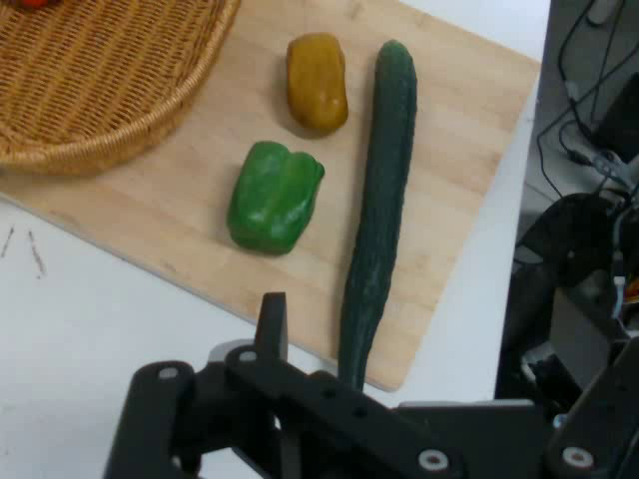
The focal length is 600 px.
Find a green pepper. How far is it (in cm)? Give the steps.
Pixel: (275, 195)
Edges: (258, 251), (288, 151)
Size in pixels = sqrt((288 - 258)^2 + (251 - 151)^2) = 104 px
Real size ≈ 8.2 cm
Depth = focal length * real size / size in pixels = 600 * 8.2 / 104 = 47.3 cm
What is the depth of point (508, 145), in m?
0.56
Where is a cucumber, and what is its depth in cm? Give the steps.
Pixel: (379, 210)
Edges: (360, 213), (401, 218)
Size in pixels = sqrt((401 - 360)^2 + (218 - 213)^2) = 41 px
Real size ≈ 3.3 cm
Depth = focal length * real size / size in pixels = 600 * 3.3 / 41 = 48.3 cm
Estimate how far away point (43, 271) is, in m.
0.48
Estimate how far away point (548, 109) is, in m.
1.40
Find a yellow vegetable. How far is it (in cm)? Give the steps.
Pixel: (317, 82)
Edges: (313, 33), (319, 135)
Size in pixels = sqrt((319 - 313)^2 + (135 - 33)^2) = 102 px
Real size ≈ 8.9 cm
Depth = focal length * real size / size in pixels = 600 * 8.9 / 102 = 52.4 cm
